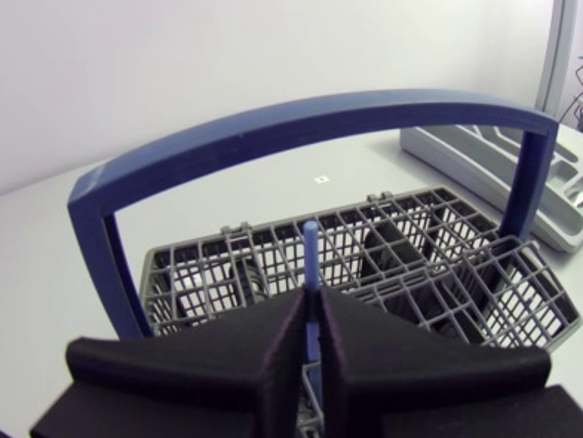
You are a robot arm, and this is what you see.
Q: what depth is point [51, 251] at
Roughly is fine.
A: 0.37 metres
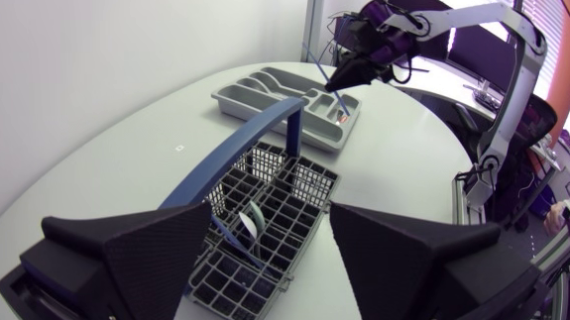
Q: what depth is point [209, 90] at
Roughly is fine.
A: 0.69 metres
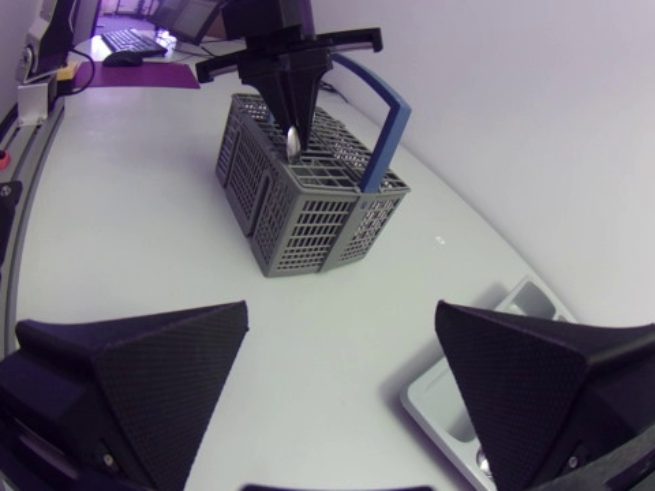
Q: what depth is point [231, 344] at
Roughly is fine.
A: 0.09 metres
